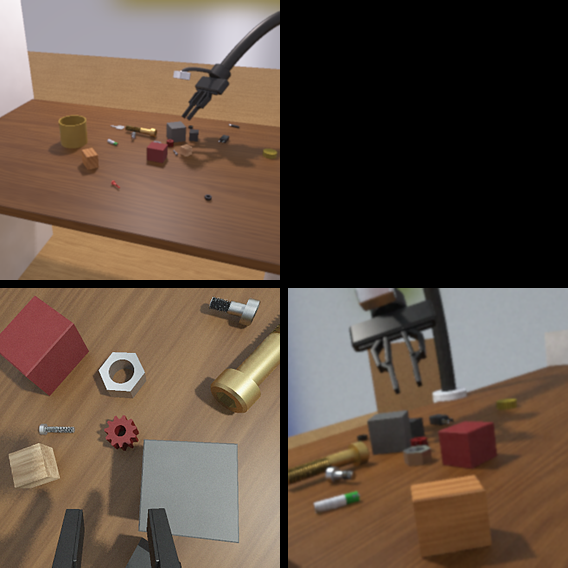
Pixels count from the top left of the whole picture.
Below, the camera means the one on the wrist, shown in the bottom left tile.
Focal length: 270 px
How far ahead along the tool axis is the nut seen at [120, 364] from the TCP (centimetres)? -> 13.6 centimetres or so.
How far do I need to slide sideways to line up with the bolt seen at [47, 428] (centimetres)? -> 5.5 centimetres left.
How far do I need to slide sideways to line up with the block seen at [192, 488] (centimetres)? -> About 4.3 centimetres right, I think.
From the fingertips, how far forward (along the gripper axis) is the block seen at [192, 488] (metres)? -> I'd say 0.030 metres.
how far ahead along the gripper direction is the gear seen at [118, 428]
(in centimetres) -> Estimated 9.7 centimetres.
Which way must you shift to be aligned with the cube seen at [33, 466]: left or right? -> For the cube seen at [33, 466], it's left.
